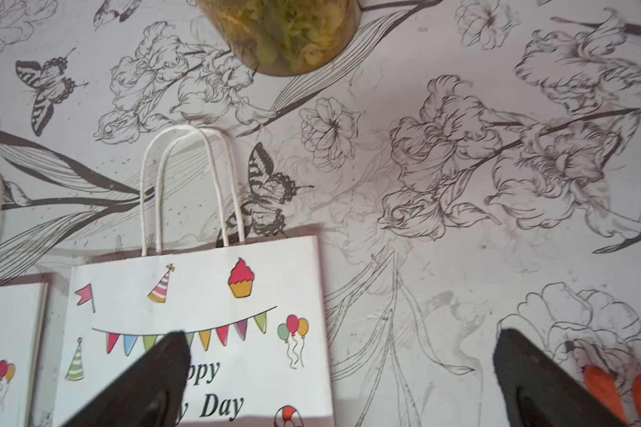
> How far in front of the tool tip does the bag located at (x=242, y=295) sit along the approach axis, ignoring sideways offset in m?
0.122
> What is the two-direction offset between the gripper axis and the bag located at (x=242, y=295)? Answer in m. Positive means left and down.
0.080, 0.109
